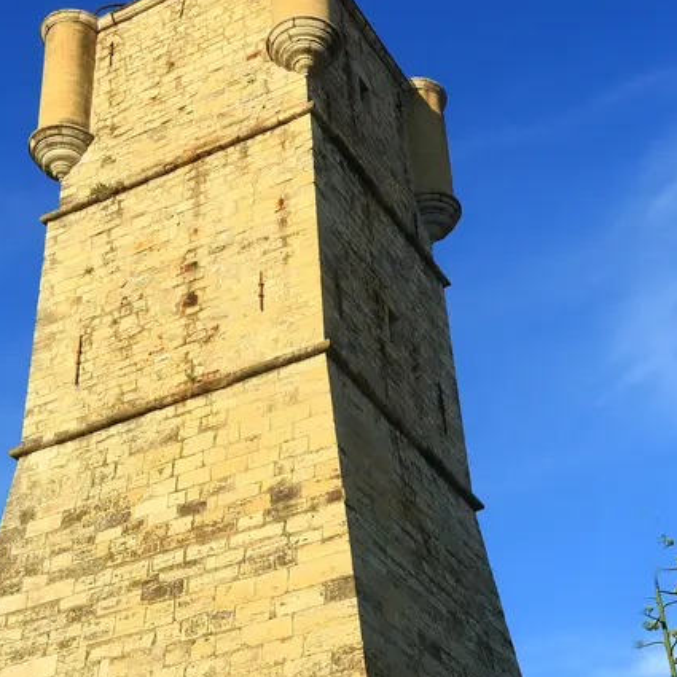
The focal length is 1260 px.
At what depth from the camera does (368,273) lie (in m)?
13.6

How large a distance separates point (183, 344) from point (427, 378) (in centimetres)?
303

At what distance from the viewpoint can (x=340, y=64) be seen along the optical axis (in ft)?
50.3

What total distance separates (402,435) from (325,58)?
14.4 feet

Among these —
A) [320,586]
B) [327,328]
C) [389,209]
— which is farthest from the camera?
[389,209]

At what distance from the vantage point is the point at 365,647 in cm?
954

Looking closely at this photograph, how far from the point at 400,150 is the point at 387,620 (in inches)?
314

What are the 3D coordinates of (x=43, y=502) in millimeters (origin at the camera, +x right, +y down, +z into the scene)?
(-2860, 1592, 12221)

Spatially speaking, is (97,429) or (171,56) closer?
(97,429)

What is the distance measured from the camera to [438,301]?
1571 centimetres

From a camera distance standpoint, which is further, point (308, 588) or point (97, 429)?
point (97, 429)

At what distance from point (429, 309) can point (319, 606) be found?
5999 millimetres

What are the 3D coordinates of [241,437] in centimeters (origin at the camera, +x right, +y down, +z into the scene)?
(-88, 90, 1147)

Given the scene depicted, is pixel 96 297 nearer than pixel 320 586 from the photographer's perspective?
No

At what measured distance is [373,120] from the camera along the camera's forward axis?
15.9 meters

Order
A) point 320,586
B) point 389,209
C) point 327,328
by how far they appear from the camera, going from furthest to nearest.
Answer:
point 389,209
point 327,328
point 320,586

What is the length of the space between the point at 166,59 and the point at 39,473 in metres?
5.68

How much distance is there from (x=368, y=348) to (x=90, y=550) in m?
3.40

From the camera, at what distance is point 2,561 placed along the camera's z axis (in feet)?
39.4

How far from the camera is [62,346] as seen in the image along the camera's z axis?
527 inches

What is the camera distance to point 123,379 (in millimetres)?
12749

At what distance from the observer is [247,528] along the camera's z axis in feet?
35.3

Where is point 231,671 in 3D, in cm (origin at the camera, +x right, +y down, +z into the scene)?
(-85, 264, 991)
